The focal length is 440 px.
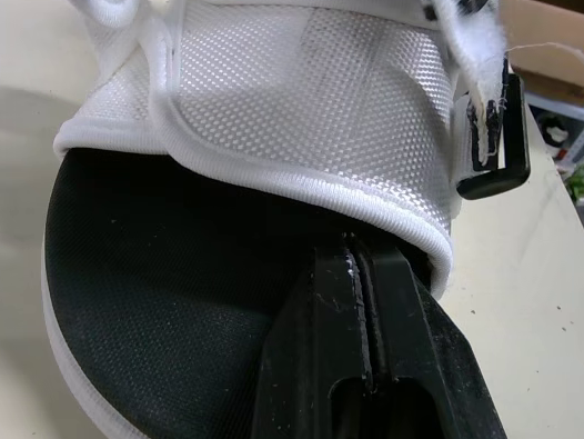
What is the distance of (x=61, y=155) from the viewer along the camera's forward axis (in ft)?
0.396

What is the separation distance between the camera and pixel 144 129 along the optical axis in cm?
9.7

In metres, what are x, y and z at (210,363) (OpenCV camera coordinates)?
(-0.016, 0.028, 0.085)

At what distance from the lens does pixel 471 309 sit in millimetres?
129

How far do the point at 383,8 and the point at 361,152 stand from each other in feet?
0.132

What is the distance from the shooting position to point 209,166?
0.084m

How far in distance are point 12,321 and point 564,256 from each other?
0.170 m

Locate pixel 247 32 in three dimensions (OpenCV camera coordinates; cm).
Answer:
(-1.0, -4.3, 10.1)

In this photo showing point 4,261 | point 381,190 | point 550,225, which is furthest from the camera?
point 550,225

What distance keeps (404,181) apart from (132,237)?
0.062 meters

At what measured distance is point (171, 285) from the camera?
9.4cm

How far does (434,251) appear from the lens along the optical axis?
8.8 centimetres

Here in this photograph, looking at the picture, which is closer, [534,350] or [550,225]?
[534,350]

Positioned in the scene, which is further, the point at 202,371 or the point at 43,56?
the point at 43,56

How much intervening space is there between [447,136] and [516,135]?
0.014m

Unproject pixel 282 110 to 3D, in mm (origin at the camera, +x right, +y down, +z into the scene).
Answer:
(-2, -21, 86)

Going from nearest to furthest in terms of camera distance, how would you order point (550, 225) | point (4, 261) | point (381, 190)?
point (381, 190)
point (4, 261)
point (550, 225)

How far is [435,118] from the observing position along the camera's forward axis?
9.5 centimetres

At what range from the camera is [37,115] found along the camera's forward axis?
0.538 feet

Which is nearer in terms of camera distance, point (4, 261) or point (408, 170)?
point (408, 170)

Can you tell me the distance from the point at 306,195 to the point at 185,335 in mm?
37

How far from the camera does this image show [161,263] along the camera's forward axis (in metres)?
0.097

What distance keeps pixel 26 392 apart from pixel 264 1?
0.337ft
